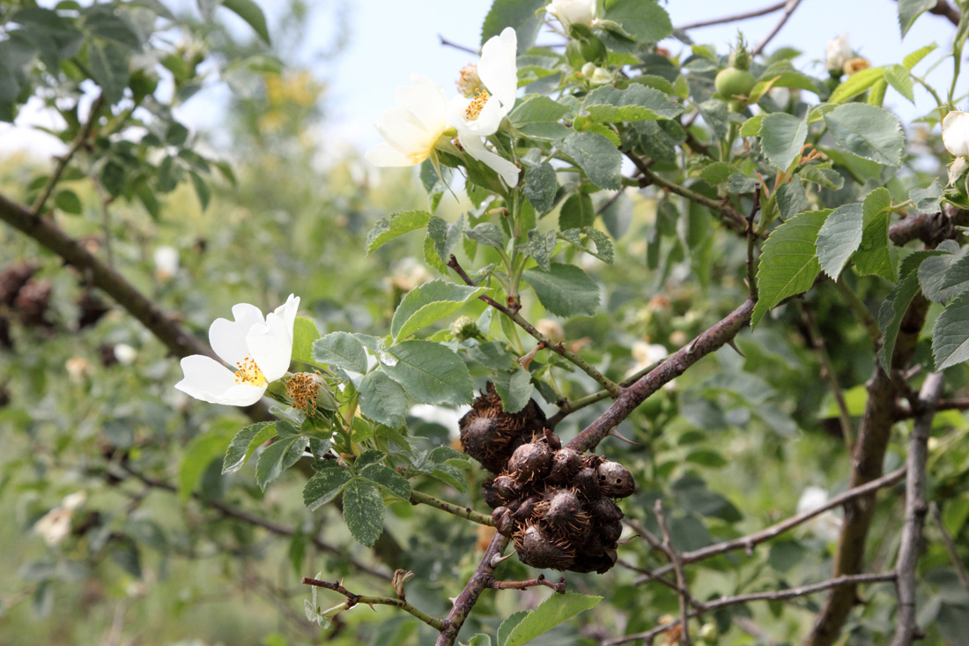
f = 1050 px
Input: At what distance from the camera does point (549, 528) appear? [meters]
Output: 0.334
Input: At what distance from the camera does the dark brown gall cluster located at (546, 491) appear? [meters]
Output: 0.343
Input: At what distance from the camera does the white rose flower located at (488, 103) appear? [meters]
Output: 0.358
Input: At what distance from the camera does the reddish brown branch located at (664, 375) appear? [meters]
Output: 0.381
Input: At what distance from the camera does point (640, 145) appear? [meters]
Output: 0.446
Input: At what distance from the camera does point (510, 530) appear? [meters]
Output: 0.345
